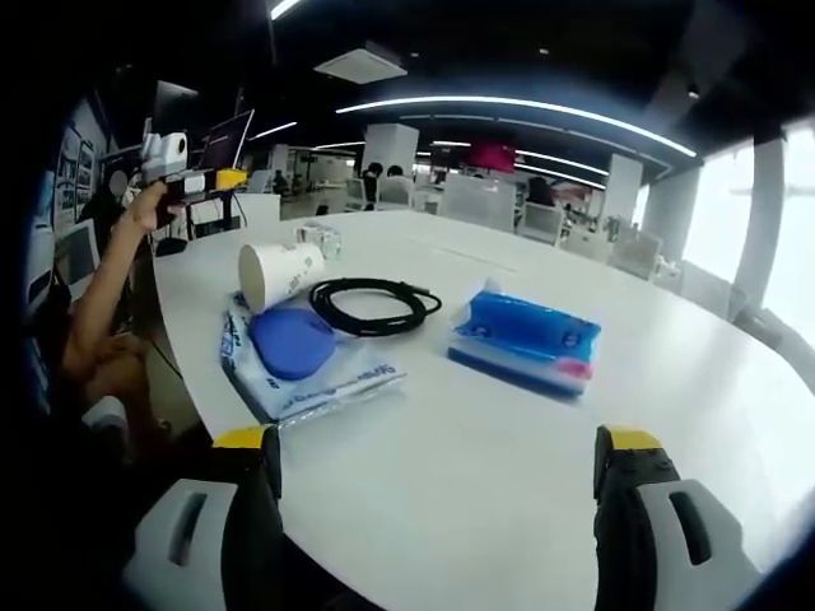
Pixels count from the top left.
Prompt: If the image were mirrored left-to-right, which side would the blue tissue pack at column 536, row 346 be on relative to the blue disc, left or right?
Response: left

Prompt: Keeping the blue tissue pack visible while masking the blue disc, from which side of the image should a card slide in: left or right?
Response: left

